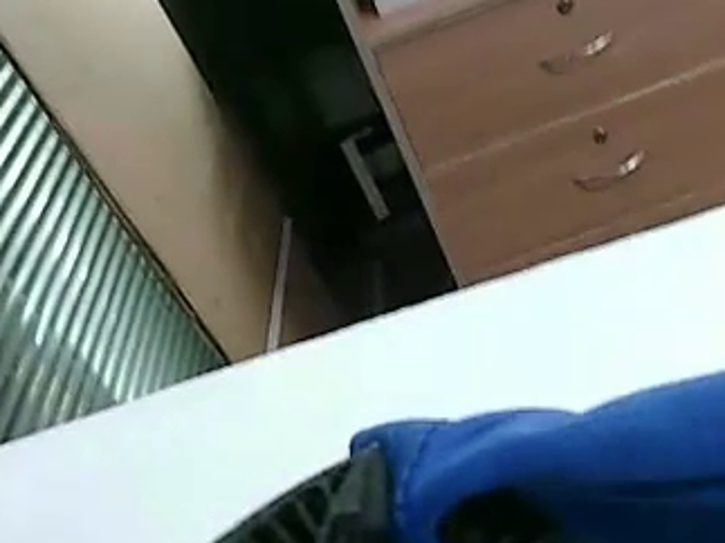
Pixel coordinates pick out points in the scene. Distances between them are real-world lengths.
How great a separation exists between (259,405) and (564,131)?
3.448 feet

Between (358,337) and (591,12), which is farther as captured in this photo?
(591,12)

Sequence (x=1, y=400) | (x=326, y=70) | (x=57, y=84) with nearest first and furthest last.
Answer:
1. (x=1, y=400)
2. (x=57, y=84)
3. (x=326, y=70)

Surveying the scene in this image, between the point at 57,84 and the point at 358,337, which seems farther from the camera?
the point at 57,84

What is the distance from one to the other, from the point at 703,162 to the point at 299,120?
900 mm

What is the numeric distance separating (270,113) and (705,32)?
38.12 inches

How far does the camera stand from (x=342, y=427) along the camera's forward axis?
0.583 metres

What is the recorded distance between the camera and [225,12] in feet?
6.721

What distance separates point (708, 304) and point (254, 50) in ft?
5.448

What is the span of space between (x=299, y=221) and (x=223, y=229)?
0.441 metres

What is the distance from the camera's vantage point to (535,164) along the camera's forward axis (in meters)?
1.599

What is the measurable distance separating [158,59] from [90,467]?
124.0 centimetres

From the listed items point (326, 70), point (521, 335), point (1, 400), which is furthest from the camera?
point (326, 70)

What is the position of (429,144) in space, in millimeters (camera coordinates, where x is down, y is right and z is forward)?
(-197, 105, 1582)

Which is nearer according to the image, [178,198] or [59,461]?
[59,461]

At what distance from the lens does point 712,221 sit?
0.598 meters

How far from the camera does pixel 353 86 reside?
210.7cm

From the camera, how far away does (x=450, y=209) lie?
5.411 feet

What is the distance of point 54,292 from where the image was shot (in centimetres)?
129.3

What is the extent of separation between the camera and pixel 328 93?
6.971 feet

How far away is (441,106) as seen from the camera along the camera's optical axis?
154.6 cm

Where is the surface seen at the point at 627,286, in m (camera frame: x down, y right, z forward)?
(0.008, 0.155, 0.582)

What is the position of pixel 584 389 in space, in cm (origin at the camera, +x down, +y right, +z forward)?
(6.3, 11.8, 52.9)
